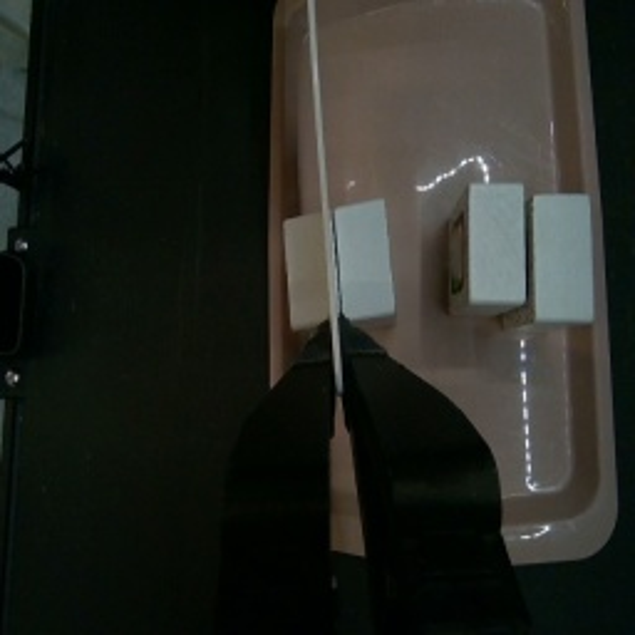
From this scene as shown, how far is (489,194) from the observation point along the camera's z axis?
159 millimetres

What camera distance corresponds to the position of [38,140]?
0.225m

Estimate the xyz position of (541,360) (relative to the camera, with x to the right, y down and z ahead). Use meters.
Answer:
(0.107, 0.016, 0.185)

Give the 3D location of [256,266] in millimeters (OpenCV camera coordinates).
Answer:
(-33, -19, 204)

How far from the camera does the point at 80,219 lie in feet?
0.714

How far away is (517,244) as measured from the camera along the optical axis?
157mm

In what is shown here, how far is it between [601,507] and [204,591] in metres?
0.187

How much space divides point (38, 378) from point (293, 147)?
0.555 feet

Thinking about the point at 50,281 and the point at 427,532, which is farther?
the point at 50,281

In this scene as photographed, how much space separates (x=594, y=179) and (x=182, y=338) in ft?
0.693

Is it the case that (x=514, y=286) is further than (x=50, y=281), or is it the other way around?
(x=50, y=281)

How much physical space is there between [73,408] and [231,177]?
12.7 cm

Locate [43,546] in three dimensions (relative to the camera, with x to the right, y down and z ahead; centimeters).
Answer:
(-14.6, 9.2, 20.4)

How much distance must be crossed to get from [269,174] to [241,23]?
70 mm

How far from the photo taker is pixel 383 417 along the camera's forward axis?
8.7 cm

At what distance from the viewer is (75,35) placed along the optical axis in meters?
0.228

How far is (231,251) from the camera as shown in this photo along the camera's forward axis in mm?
206

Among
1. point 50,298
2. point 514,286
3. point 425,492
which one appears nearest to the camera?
point 425,492

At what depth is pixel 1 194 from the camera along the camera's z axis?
222 mm

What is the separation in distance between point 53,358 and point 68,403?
21 mm

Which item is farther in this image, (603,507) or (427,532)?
(603,507)

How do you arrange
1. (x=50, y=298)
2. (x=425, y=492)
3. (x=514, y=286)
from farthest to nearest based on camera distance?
(x=50, y=298) → (x=514, y=286) → (x=425, y=492)

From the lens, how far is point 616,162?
18.9cm
